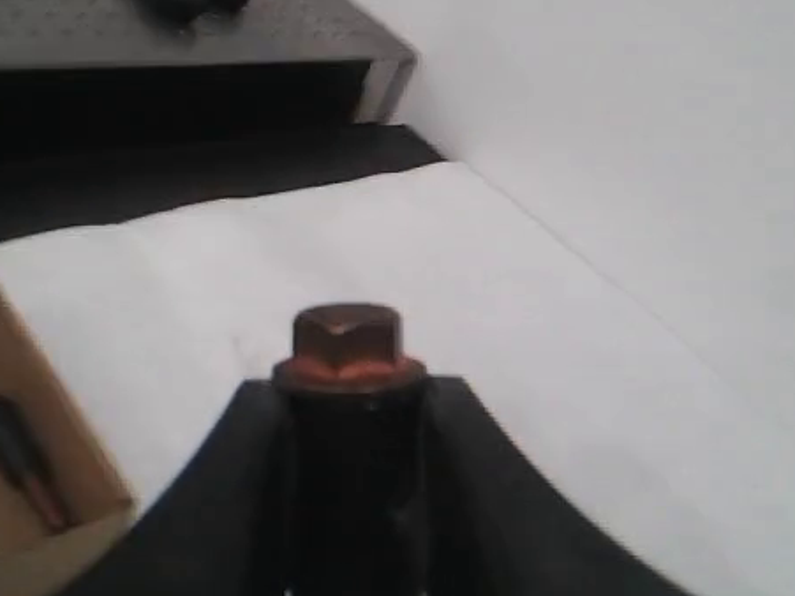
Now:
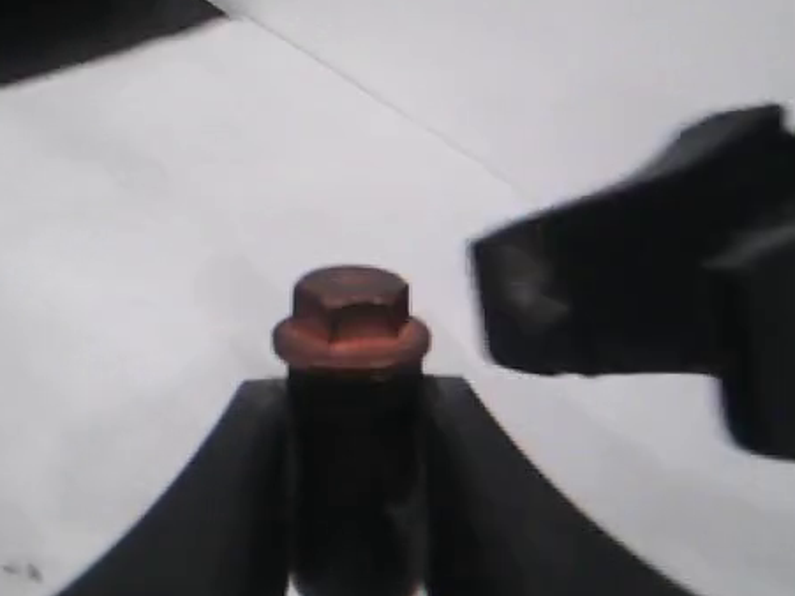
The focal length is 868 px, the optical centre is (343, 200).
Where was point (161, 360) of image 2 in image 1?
hidden
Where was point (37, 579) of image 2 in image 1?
out of view
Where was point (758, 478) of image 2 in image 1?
out of view
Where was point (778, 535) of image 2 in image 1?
out of view
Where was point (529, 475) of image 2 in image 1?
on the gripper
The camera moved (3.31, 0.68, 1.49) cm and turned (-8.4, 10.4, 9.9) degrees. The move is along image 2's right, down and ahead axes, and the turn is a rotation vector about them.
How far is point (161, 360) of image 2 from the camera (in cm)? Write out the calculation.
Match in image 1: hidden, so can't triangulate
Estimated depth ≈ 43.7 cm
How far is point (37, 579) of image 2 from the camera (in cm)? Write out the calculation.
Match in image 1: out of view, so can't triangulate
Estimated depth ≈ 33.5 cm
